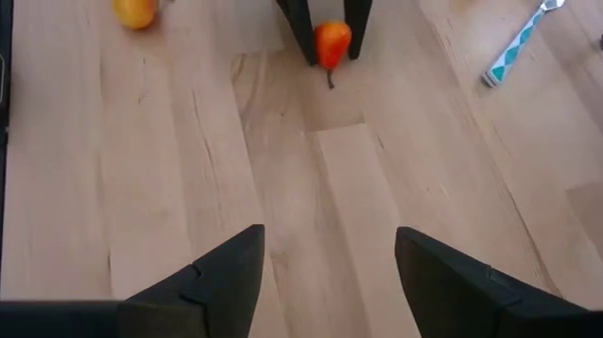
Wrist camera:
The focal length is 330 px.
[request] Which half of the frame is the worse place to drop a tool that must not touch the small round orange fruit at pixel [135, 19], right or left?
[reply] left
[request] To pan the camera from the small round orange fruit at pixel [135, 19] toward the orange-red fruit at pixel [334, 34], which way should it turn, right or left?
[reply] right
